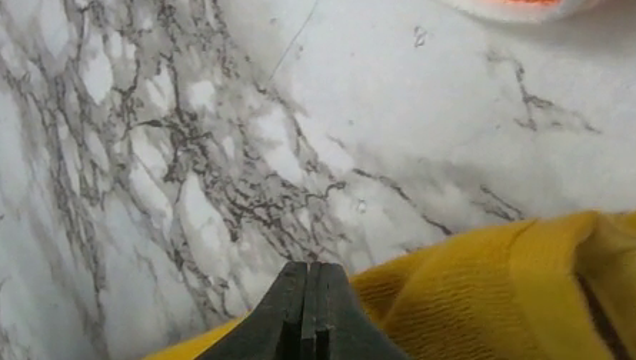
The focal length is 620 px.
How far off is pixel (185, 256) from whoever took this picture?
Around 9.3 inches.

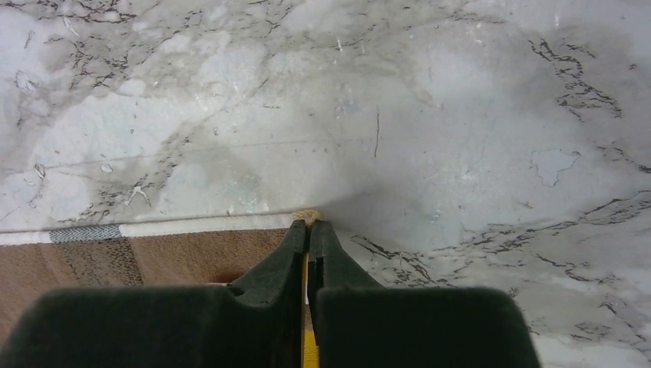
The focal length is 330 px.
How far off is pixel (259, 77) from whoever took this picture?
Around 5.4 inches.

